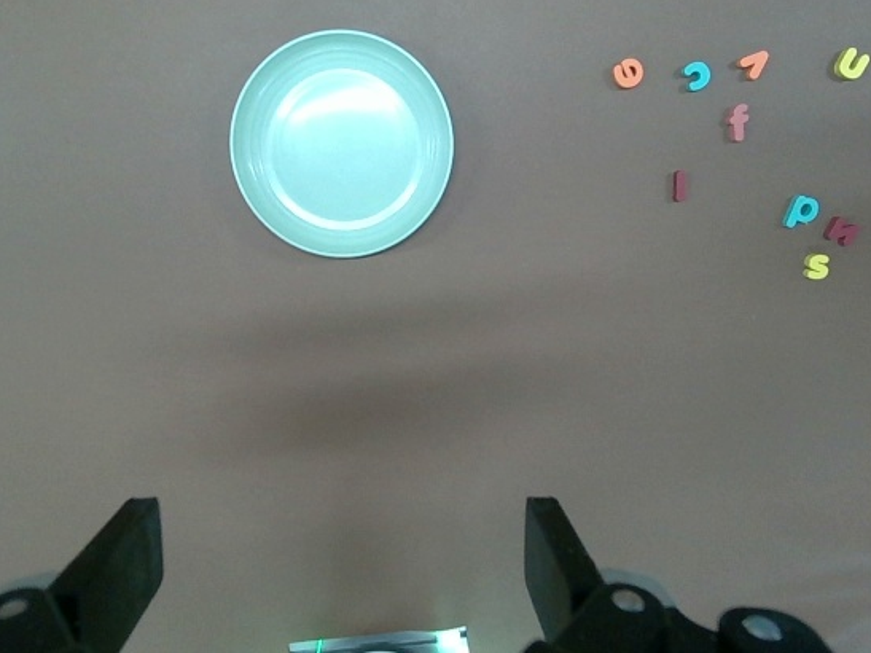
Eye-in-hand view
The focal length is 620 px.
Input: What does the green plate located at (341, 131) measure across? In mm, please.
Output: Somewhere near 196 mm.
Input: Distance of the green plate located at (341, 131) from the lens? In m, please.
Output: 0.560 m from the camera.
